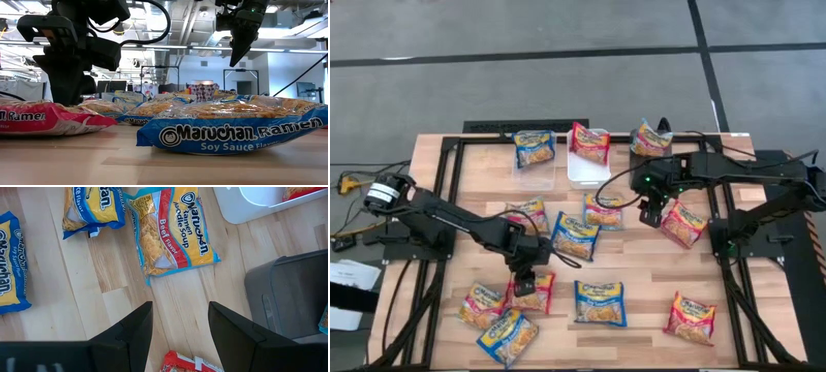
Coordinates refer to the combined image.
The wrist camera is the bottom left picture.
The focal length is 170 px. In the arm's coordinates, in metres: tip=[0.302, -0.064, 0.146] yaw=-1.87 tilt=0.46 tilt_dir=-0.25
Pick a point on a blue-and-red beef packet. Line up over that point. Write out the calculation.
Blue-and-red beef packet: pixel (172, 230)
Where the gripper would land: (176, 301)
Offset right in the picture ≈ -0.007 m
Offset up in the picture ≈ 0.097 m
Picture right, in the arm's axes = (cos(yaw), sin(yaw)) = (cos(-1.87), sin(-1.87)) = (-0.295, -0.956)
Picture up, in the arm's axes = (-sin(yaw), cos(yaw)) = (0.956, -0.295)
Move = offset right × picture right + offset up × picture up = -0.007 × (-0.295, -0.956) + 0.097 × (0.956, -0.295) = (0.095, -0.022) m
Goal = tip + move = (0.302, -0.064) + (0.095, -0.022) = (0.397, -0.086) m
Distance to move = √(0.095² + (-0.022)²) = 0.098 m
Lined up before moving (within 0.02 m)? 0.098 ≥ 0.02, so no
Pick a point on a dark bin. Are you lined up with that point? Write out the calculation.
Dark bin: pixel (287, 294)
Where the gripper would land: (176, 301)
Offset right in the picture ≈ 0.172 m
Offset up in the picture ≈ 0.011 m
Picture right, in the arm's axes = (cos(yaw), sin(yaw)) = (cos(-1.87), sin(-1.87)) = (-0.295, -0.956)
Picture up, in the arm's axes = (-sin(yaw), cos(yaw)) = (0.956, -0.295)
Move = offset right × picture right + offset up × picture up = 0.172 × (-0.295, -0.956) + 0.011 × (0.956, -0.295) = (-0.040, -0.168) m
Goal = tip + move = (0.302, -0.064) + (-0.040, -0.168) = (0.262, -0.232) m
Distance to move = √((-0.040)² + (-0.168)²) = 0.173 m
Lined up (within 0.02 m)? 0.173 ≥ 0.02, so no
